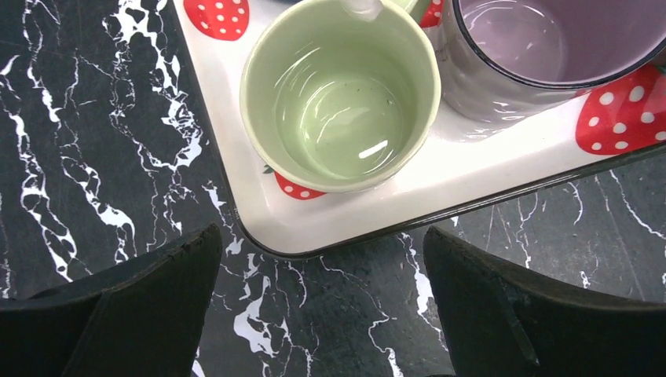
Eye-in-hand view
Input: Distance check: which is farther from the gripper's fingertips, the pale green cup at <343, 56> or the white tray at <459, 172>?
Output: The white tray
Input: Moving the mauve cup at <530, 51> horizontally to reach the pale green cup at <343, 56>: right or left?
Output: Left
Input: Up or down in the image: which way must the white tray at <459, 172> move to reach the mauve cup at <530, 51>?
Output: Up
